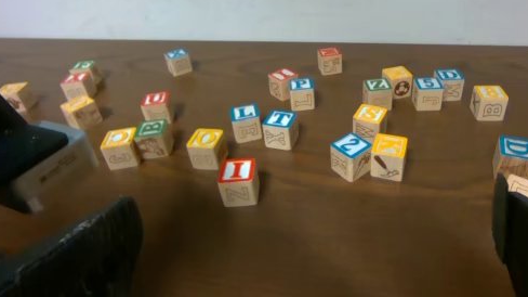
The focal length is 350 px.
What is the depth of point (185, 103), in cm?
47.1
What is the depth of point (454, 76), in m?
0.435
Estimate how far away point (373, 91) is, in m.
0.415
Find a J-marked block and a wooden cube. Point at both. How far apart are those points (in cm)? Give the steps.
J-marked block: pixel (516, 156), depth ≈ 31.6 cm
Wooden cube: pixel (237, 182), depth ≈ 29.9 cm
Difference across the image ≈ 25.0 cm
Depth difference = 31.6 - 29.9 = 1.7 cm
Total distance = √(difference across the image² + depth difference²) = √(25.0² + 1.7²) = 25.1 cm
